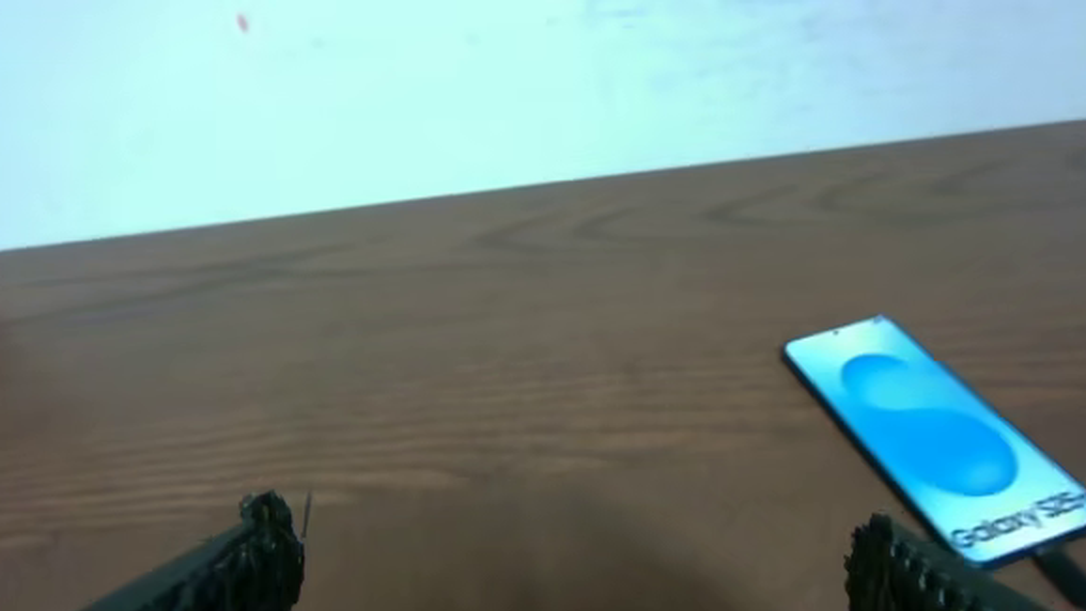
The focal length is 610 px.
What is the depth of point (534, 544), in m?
0.281
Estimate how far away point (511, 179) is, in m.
0.582
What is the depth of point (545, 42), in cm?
51.3
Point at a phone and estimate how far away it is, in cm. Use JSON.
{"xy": [1000, 504], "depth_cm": 26.8}
